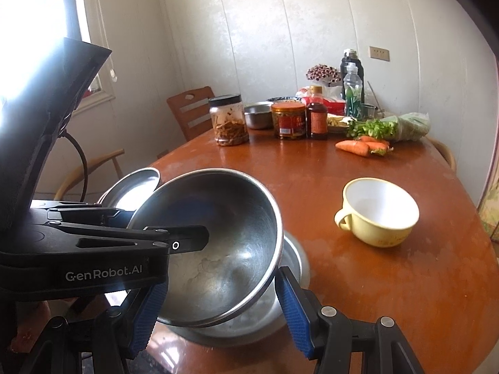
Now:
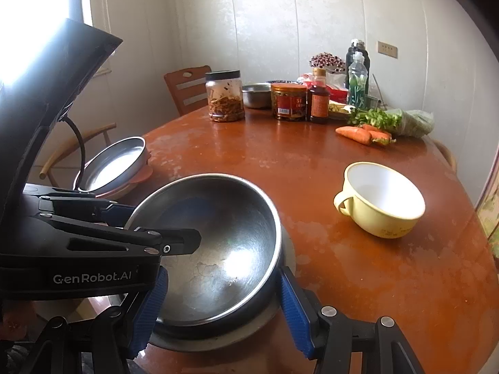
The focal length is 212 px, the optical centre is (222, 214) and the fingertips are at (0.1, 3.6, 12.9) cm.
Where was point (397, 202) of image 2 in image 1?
[394, 213]
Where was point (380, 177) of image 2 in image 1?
[377, 191]
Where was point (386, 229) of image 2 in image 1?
[383, 239]
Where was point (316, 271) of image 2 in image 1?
[321, 283]
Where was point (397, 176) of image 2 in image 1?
[392, 188]
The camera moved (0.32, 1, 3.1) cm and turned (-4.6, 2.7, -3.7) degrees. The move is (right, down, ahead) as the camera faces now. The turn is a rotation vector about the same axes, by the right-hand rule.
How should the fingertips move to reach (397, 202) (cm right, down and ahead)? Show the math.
In image 1: (394, 213)
Lens distortion: too large to triangulate
Depth by eye ≈ 20.8 cm
Right of the camera ≈ 23.2 cm
Down from the camera ≈ -1.5 cm
Offset = (right, down, depth) − fingertips = (23.2, -1.5, 20.8) − (0.1, 3.6, 12.9) = (23.1, -5.1, 7.9) cm
Between the fingers? no
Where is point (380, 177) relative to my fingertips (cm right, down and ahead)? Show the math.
In image 1: (377, 191)
Lens distortion: too large to triangulate
Depth by eye ≈ 22.7 cm
Right of the camera ≈ 21.7 cm
Down from the camera ≈ -5.0 cm
Offset = (right, down, depth) − fingertips = (21.7, -5.0, 22.7) − (0.1, 3.6, 12.9) = (21.6, -8.6, 9.8) cm
Between the fingers? no
